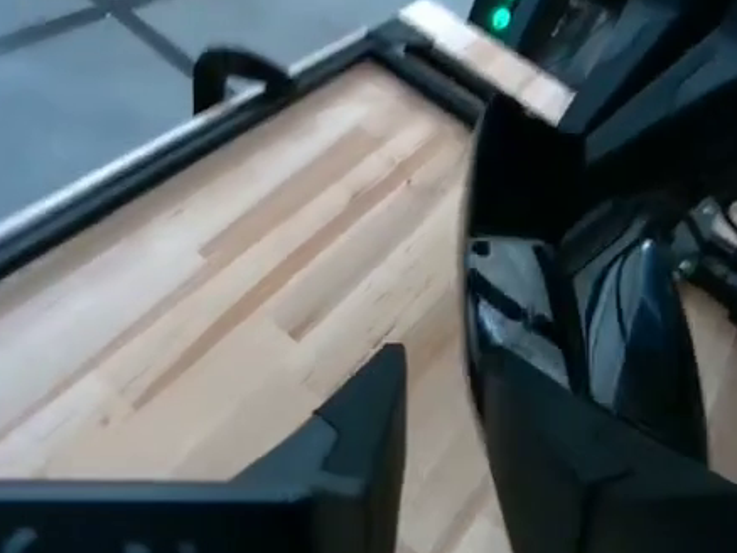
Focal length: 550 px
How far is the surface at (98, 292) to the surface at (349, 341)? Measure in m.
0.188

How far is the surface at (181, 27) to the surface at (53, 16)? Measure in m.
0.393

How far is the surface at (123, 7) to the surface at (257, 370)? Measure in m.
1.997

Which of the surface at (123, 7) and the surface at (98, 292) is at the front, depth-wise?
surface at (98, 292)

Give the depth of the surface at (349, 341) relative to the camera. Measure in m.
0.432

